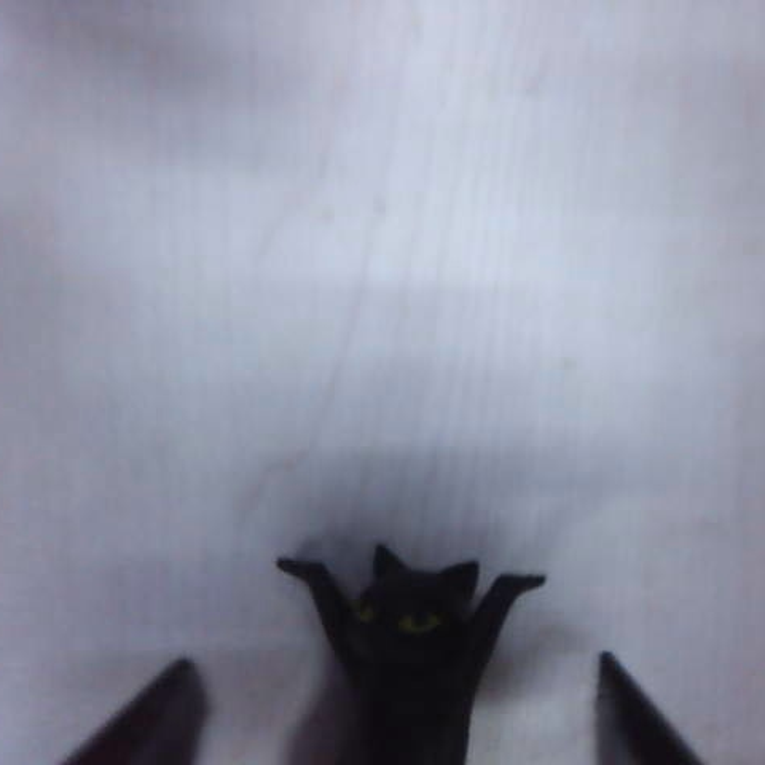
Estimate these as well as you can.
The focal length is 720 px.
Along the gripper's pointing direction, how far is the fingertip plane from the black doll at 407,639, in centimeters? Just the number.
0.8
